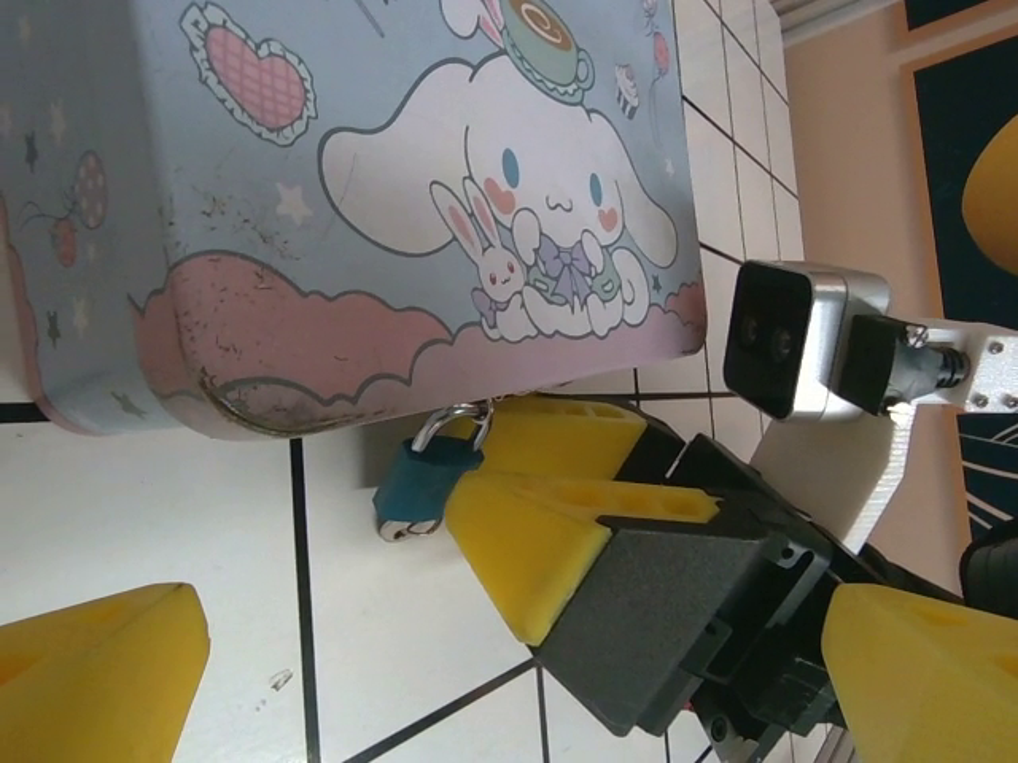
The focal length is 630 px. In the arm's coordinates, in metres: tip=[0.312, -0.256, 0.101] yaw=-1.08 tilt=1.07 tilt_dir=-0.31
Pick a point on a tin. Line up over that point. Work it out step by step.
Tin: pixel (318, 207)
Spot straight below the gripper: (210, 575)
Offset right in the picture ≈ -0.028 m, after correcting for the viewing angle (in raw pixels, the point is right of the landing spot)
Offset up in the picture ≈ 0.059 m
Picture right, in the arm's axes = (cos(yaw), sin(yaw)) = (cos(-1.08), sin(-1.08)) = (0.471, -0.882)
Picture up, in the arm's axes = (-sin(yaw), cos(yaw)) = (0.882, 0.471)
Move = offset right · picture right + offset up · picture up = -0.028 · (0.471, -0.882) + 0.059 · (0.882, 0.471) = (0.039, 0.052) m
Target = tip + move = (0.312, -0.256) + (0.039, 0.052) = (0.351, -0.204) m
Length of the move = √(0.039² + 0.052²) = 0.065 m
Already lined up (within 0.02 m)? 0.065 ≥ 0.02, so no
